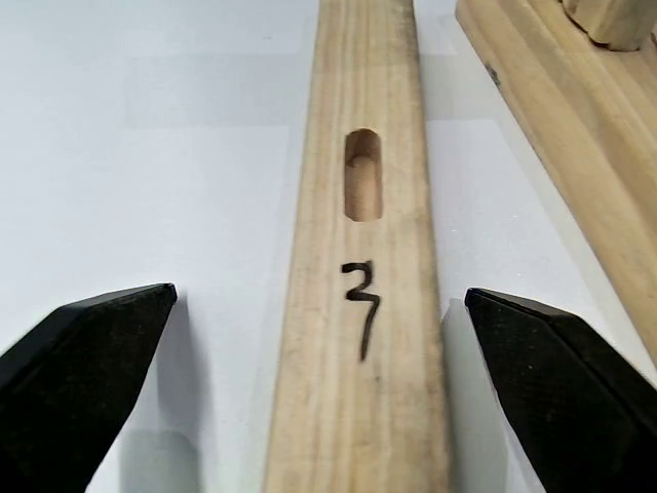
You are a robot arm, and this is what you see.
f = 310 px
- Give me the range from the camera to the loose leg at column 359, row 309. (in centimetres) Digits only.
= 8.0
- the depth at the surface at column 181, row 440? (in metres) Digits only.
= 0.091
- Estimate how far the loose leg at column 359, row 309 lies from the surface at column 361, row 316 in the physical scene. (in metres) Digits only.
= 0.002
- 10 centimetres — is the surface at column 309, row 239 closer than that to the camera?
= yes
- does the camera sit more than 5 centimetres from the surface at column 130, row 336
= yes
